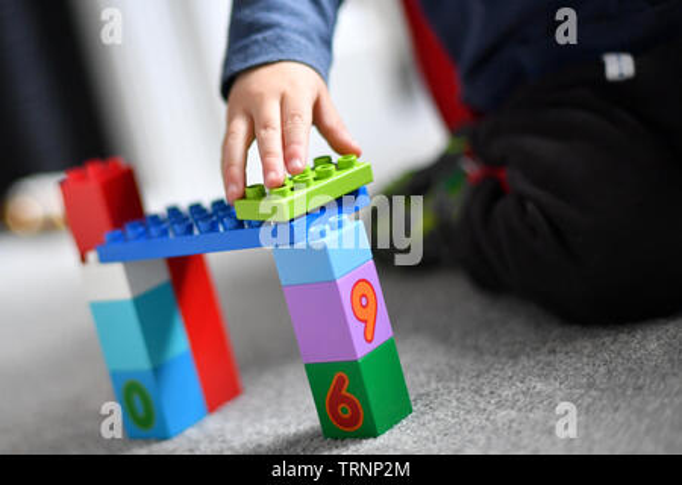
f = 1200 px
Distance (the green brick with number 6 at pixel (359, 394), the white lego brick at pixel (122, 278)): 14 cm
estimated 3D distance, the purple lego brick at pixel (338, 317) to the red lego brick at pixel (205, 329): 12 cm
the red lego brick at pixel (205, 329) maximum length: 8 cm
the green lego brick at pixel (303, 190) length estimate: 6 cm
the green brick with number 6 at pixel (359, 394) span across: 3 cm
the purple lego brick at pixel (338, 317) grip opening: 4 cm
